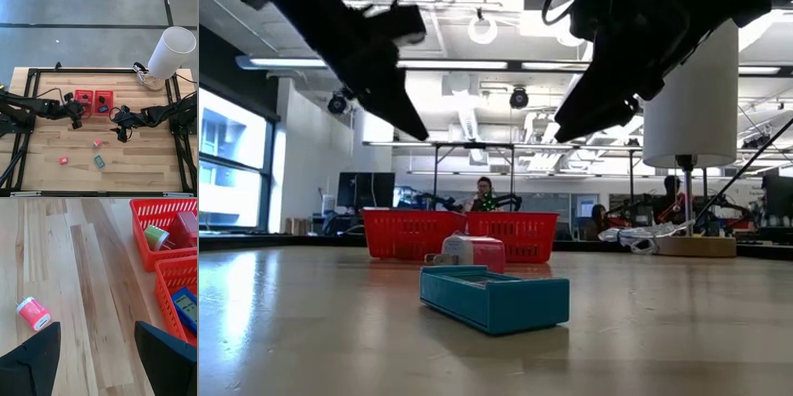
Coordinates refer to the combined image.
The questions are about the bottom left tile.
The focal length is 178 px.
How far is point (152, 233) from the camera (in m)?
0.276
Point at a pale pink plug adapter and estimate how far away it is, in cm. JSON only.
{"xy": [33, 313], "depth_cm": 22.4}
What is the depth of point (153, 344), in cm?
8.3
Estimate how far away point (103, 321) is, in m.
0.246
